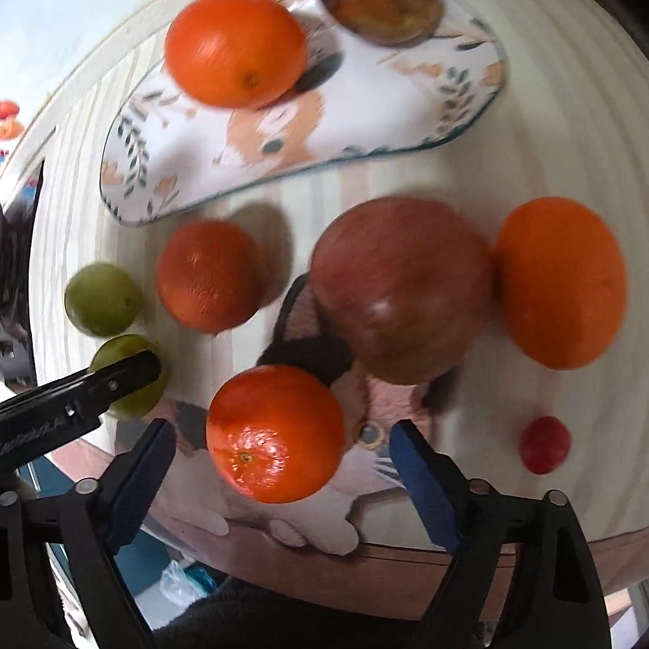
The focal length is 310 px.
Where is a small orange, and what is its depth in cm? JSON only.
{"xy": [275, 431], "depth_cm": 11.4}
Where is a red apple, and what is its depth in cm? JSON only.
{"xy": [401, 289], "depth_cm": 7.9}
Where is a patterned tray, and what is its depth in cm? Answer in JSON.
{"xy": [193, 165], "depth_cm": 17.0}
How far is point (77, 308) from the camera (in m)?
0.172
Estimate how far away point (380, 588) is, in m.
0.144
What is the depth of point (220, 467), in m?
0.130
